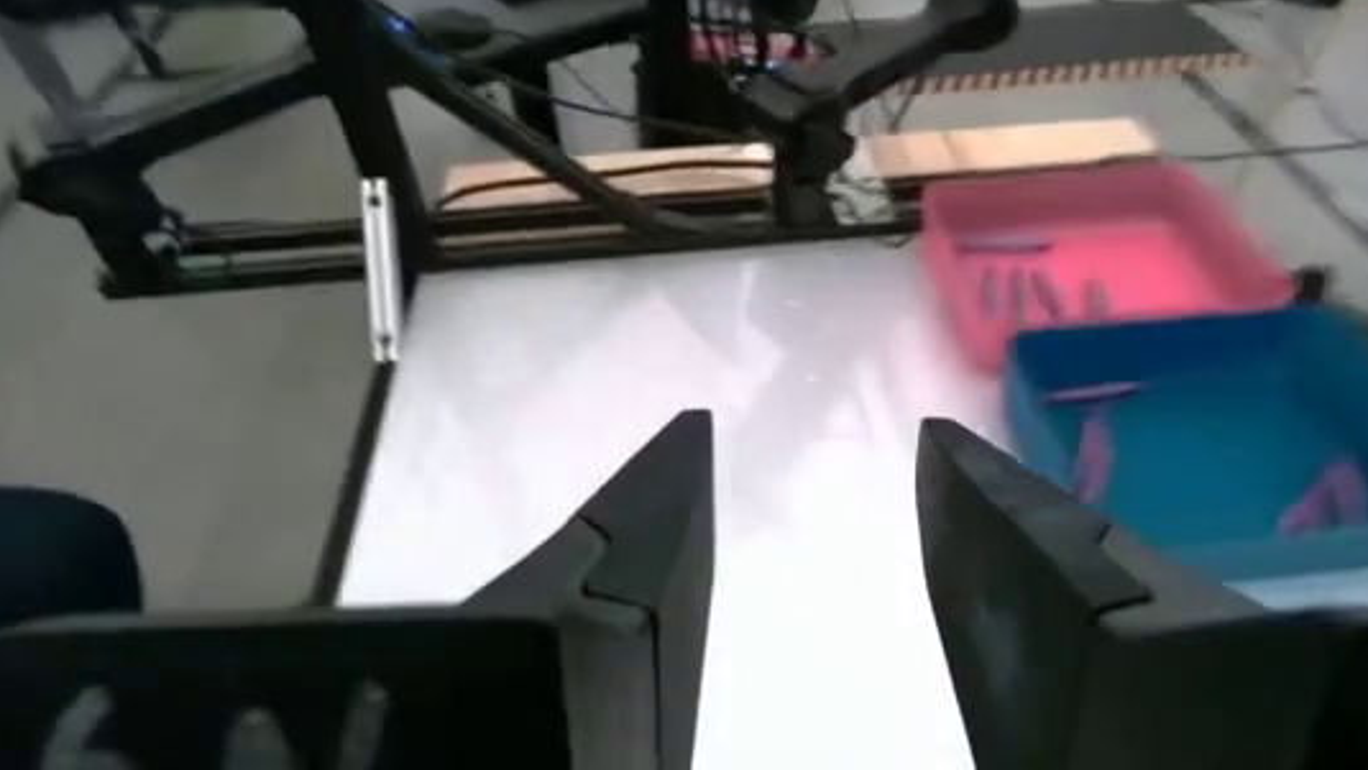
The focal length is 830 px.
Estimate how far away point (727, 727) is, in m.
0.47
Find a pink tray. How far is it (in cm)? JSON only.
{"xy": [1121, 223], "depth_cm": 79.4}
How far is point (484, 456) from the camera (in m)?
0.62
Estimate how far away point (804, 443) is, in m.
0.63
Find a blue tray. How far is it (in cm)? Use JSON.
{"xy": [1269, 400], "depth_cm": 63.5}
